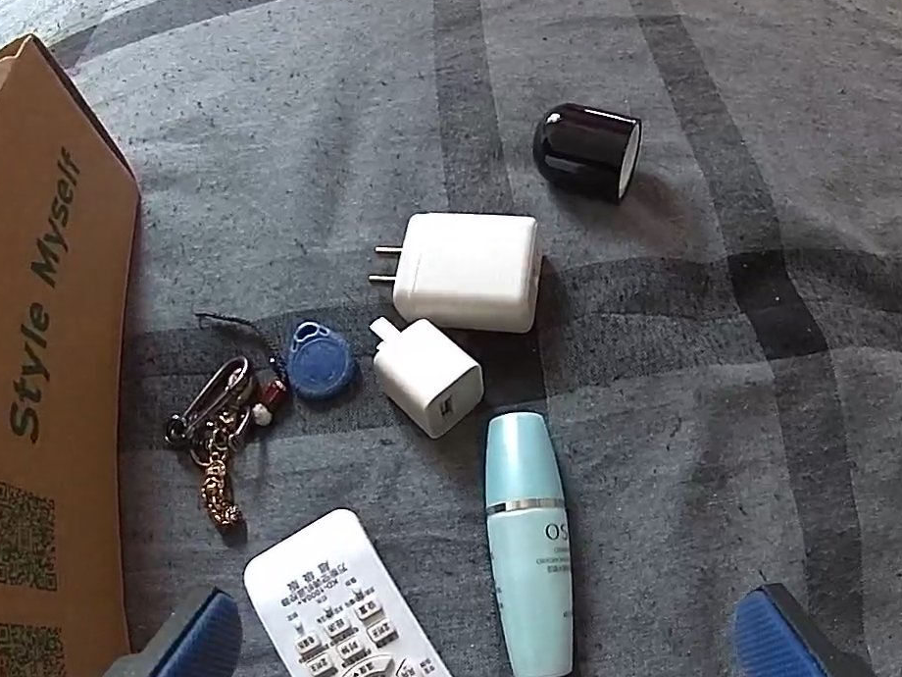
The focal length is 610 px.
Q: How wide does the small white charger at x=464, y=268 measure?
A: 5.3 centimetres.
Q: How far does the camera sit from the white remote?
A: 18.1 centimetres.
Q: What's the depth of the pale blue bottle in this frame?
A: 19.2 centimetres.
